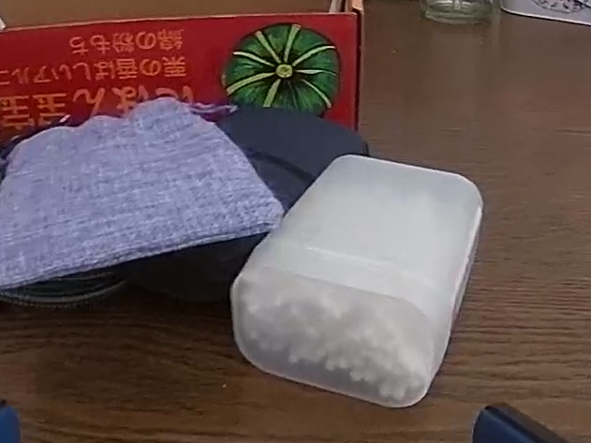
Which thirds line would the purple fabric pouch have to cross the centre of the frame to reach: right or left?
right
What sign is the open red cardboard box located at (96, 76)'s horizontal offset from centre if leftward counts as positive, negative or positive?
positive
